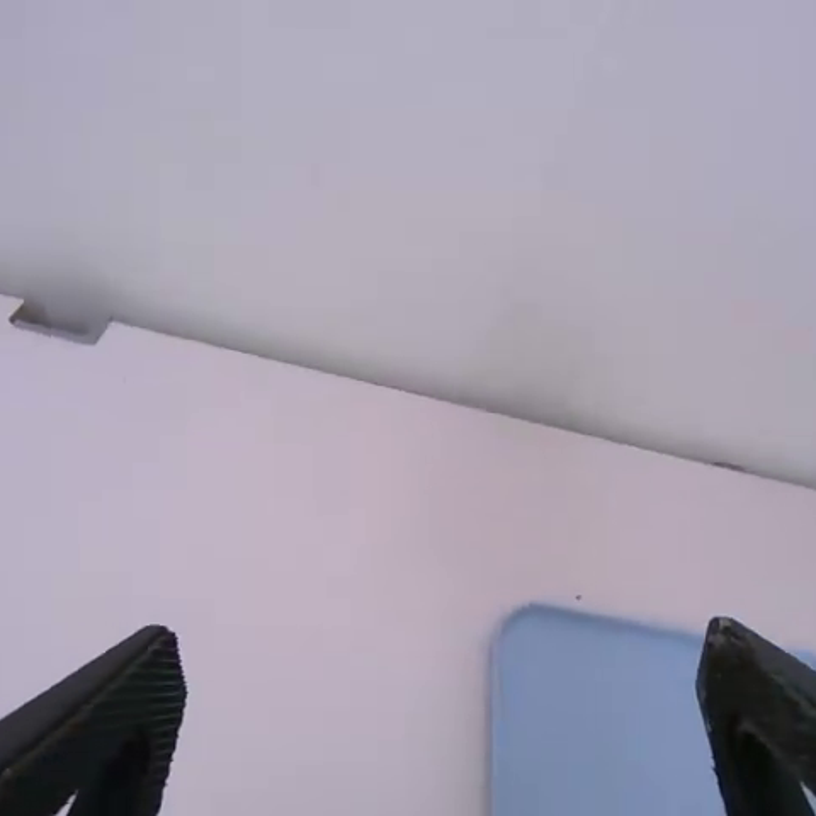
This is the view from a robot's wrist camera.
**In the end effector's frame, what displacement reaches the blue tray near 595,714 in metres? Format: JSON Use signs: + is right and down and forward.**
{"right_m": 0.094, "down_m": 0.257, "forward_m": 0.206}

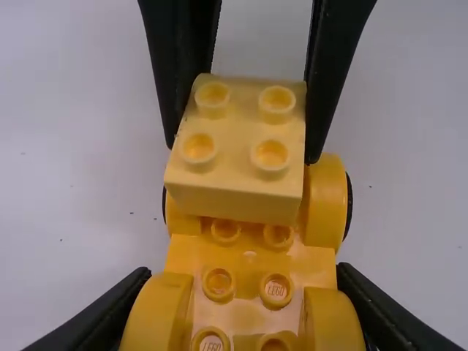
**In the end effector's frame, what displacement reaches the pale yellow block near 235,168 in metres? Format: JSON Count right and down and forward as positive.**
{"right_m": -0.002, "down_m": -0.045, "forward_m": -0.009}

